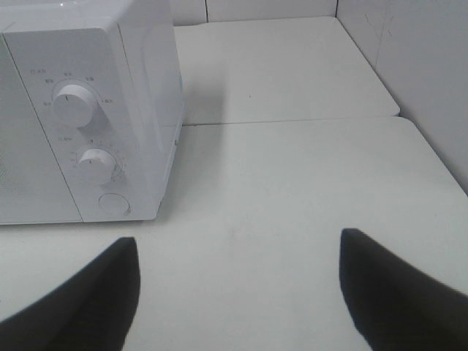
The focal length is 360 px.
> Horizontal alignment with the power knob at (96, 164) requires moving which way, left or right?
left
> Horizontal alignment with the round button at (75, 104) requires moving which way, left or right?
left
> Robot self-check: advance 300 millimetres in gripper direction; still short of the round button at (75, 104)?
no
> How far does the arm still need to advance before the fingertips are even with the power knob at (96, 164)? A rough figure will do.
approximately 27 centimetres
